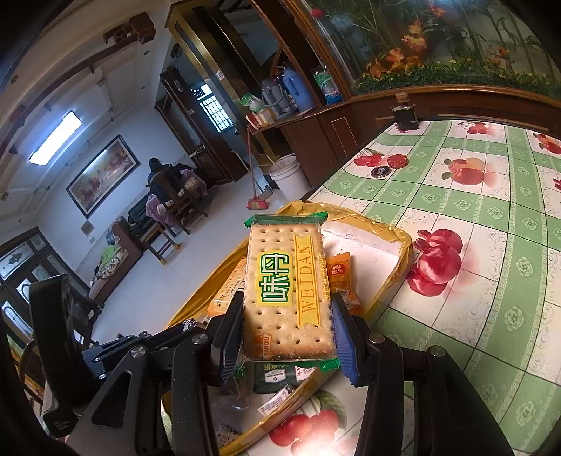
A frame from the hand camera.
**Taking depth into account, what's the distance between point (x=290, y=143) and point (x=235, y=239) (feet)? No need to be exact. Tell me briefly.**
About 4 feet, straight-line.

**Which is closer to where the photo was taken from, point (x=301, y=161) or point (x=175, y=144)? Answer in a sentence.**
The nearer one is point (x=301, y=161).

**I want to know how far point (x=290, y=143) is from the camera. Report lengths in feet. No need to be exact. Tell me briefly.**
Approximately 5 feet.

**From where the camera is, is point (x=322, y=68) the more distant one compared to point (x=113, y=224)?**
no

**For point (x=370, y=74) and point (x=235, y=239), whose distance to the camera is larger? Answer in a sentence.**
My answer is point (x=235, y=239).

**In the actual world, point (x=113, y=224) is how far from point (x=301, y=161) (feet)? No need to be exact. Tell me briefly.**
Just about 13 feet.

